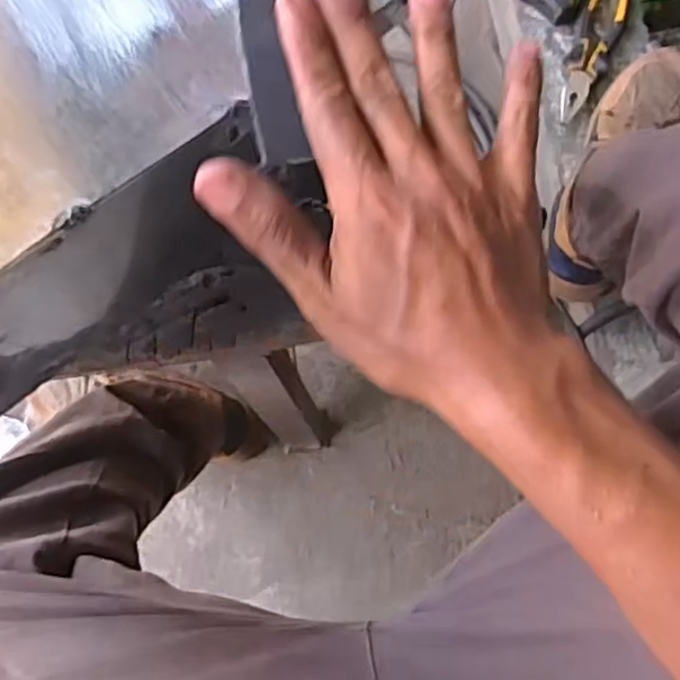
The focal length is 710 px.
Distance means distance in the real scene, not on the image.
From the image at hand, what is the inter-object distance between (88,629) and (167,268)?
217mm

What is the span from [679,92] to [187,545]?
0.739 metres

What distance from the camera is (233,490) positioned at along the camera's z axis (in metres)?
0.864

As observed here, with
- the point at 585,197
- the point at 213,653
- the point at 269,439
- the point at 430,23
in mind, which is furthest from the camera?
the point at 269,439

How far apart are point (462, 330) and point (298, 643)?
0.725ft

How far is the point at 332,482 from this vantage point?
2.796ft

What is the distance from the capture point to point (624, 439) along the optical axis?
0.251m

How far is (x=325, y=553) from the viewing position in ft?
2.764

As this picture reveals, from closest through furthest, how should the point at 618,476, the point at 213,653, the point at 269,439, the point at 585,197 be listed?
1. the point at 618,476
2. the point at 213,653
3. the point at 585,197
4. the point at 269,439

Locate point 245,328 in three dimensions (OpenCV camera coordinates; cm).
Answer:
(-6.0, -0.8, 47.1)

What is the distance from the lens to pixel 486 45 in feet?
2.926

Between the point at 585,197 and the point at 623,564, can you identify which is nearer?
the point at 623,564

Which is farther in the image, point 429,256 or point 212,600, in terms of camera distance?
point 212,600

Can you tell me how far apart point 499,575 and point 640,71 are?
57.7 cm

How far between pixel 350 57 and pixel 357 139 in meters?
0.035

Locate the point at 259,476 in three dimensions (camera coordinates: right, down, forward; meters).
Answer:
(-0.093, 0.161, 0.863)

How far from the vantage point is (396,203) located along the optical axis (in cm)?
26.4

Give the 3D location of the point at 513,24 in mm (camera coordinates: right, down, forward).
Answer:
(200, -363, 793)

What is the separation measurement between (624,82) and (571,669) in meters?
0.603

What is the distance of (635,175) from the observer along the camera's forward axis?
54.5 cm

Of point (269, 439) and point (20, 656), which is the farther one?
point (269, 439)

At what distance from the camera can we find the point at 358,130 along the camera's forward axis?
275 millimetres

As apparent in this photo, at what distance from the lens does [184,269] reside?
1.576 feet
